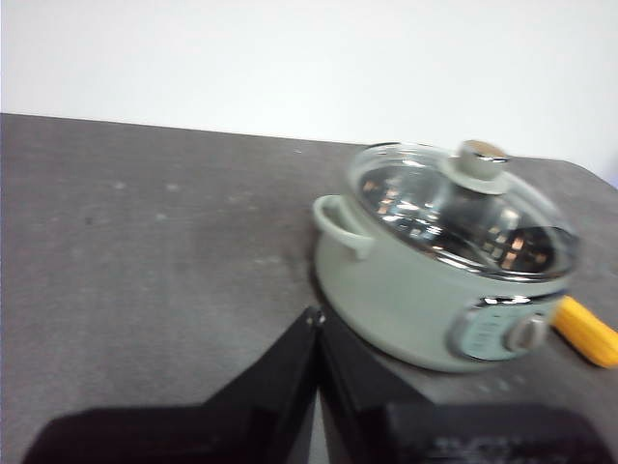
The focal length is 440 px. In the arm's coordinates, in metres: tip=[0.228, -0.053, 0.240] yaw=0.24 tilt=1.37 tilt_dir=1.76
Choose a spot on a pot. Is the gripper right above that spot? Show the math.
Pot: at (445, 258)
Spot straight below the gripper: below the picture
Error right in the picture: about 0.125 m
Error up in the picture: about 0.186 m
Picture right, in the arm's axes = (cos(yaw), sin(yaw)) = (cos(0.24), sin(0.24)) = (0.971, 0.238)
Picture up, in the arm's axes = (-sin(yaw), cos(yaw)) = (-0.238, 0.971)
Move = error right * picture right + error up * picture up = 0.125 * (0.971, 0.238) + 0.186 * (-0.238, 0.971) = (0.077, 0.210) m
New position = tip + move = (0.228, -0.053) + (0.077, 0.210) = (0.305, 0.157) m
Distance to move = sqrt(0.077^2 + 0.210^2) = 0.224 m
Lined up (within 0.02 m)? 0.224 >= 0.02, so no
